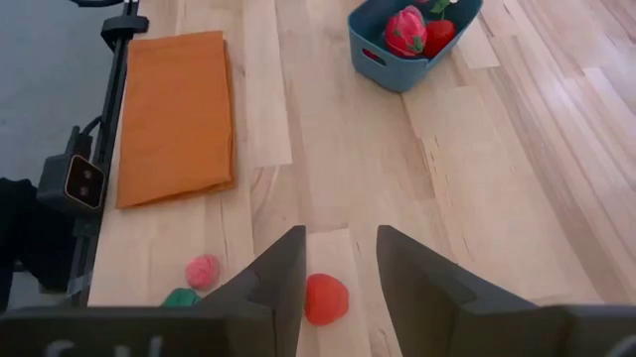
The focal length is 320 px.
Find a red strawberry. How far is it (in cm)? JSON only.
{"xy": [440, 29], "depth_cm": 38.3}
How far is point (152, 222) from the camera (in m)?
0.319
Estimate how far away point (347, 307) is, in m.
0.268
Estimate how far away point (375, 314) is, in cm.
27.9
